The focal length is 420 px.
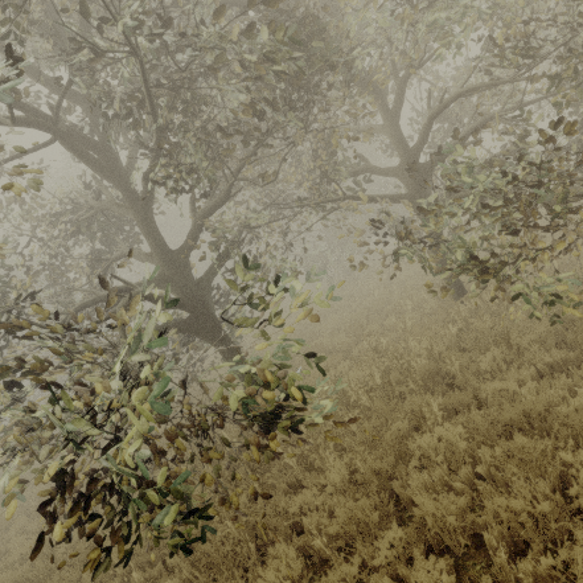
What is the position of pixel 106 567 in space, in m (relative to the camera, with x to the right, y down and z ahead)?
(-1.40, 2.09, 3.12)

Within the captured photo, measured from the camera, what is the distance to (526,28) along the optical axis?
24.0ft

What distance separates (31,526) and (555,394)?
12539 millimetres

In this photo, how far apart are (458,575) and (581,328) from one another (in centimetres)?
398

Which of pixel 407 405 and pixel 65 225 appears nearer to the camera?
pixel 407 405

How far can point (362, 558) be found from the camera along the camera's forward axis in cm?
476

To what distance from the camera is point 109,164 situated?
8.39 metres

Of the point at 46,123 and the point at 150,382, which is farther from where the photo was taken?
the point at 46,123

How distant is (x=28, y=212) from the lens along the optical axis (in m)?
10.4

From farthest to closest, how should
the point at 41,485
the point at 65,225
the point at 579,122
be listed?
the point at 41,485 > the point at 65,225 > the point at 579,122

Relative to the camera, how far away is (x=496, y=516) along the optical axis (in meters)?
4.43

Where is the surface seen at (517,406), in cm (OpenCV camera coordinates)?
(278, 142, 518)

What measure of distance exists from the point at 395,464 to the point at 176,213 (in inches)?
1329

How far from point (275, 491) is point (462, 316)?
5.32 meters

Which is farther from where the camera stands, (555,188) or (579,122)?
(579,122)

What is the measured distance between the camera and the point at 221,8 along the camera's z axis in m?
5.29

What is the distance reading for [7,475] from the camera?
14.0 feet

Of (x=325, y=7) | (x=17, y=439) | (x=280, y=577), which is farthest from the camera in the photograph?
(x=325, y=7)

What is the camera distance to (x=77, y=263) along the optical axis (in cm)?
1230

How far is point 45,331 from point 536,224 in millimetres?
6105

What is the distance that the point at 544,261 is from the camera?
210 inches

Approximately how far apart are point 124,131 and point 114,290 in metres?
6.12

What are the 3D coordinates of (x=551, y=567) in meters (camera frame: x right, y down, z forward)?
(2.18, 2.32, 3.48)
